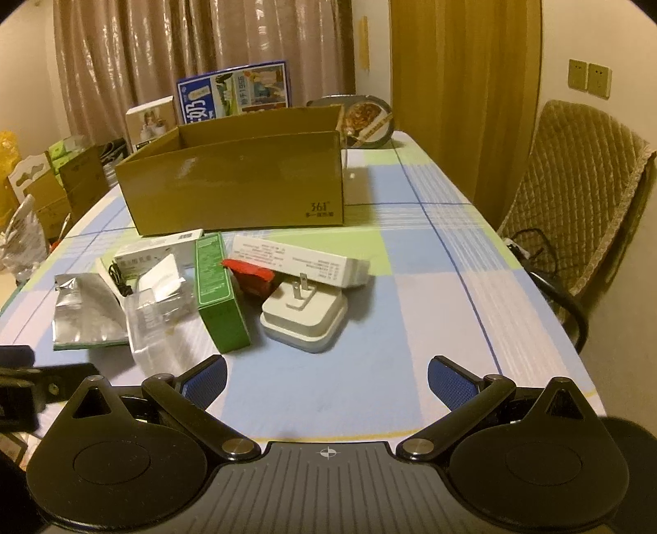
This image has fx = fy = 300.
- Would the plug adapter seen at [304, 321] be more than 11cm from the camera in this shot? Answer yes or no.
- Yes.
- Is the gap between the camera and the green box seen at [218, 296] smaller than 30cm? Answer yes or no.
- Yes.
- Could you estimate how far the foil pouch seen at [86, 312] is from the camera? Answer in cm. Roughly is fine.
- 22cm or so.
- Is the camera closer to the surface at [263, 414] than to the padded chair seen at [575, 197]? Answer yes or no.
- Yes.
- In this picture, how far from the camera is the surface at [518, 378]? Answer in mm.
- Close to 202mm.
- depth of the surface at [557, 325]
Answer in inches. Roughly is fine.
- The surface at [557, 325] sits about 9in away.
